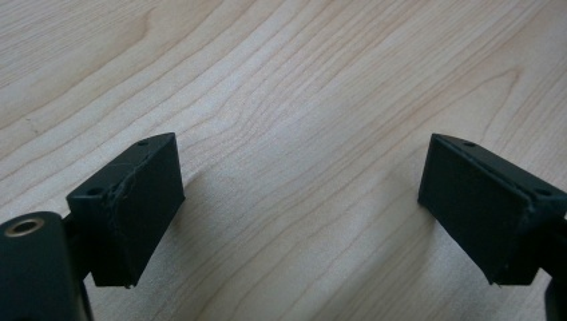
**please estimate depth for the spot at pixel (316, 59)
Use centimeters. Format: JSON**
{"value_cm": 13.4}

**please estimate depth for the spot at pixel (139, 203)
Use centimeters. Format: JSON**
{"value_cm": 7.0}

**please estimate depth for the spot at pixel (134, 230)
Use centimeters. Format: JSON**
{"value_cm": 6.8}

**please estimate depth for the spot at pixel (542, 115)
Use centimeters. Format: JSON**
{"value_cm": 12.5}

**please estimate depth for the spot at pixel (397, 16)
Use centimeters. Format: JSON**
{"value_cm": 14.7}

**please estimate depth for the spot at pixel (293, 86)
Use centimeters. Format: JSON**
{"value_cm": 12.8}

